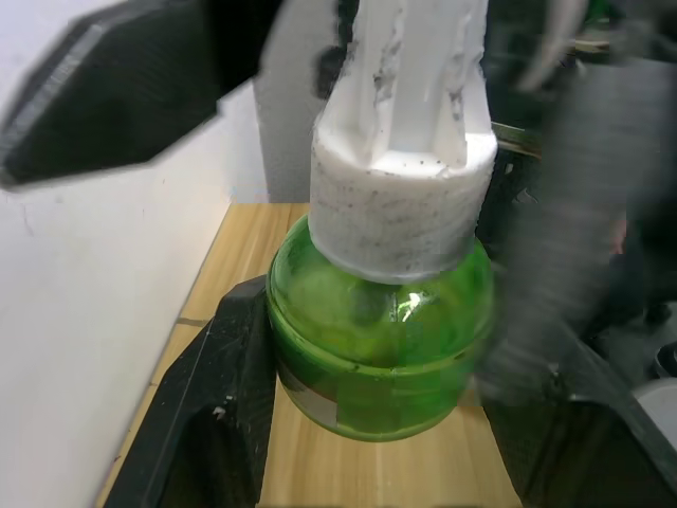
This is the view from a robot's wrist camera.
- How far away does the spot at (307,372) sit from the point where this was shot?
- 0.069m
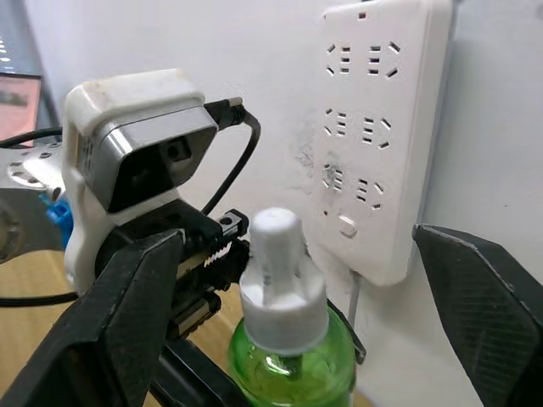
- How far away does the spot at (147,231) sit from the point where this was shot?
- 0.139m
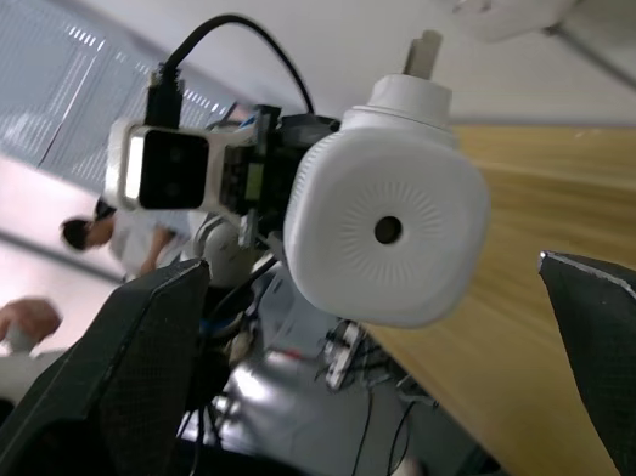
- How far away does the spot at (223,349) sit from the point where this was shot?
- 0.428m
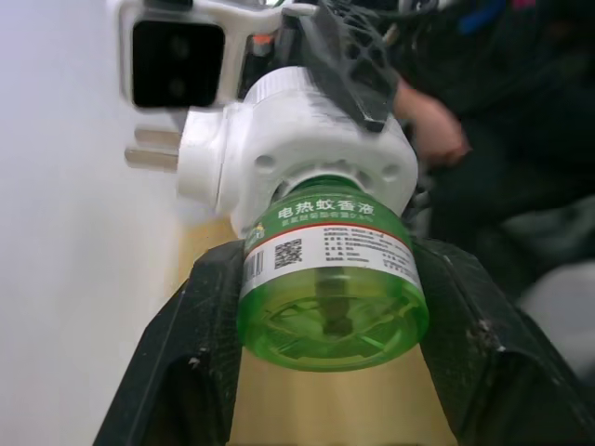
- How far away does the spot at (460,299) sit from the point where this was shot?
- 0.066m
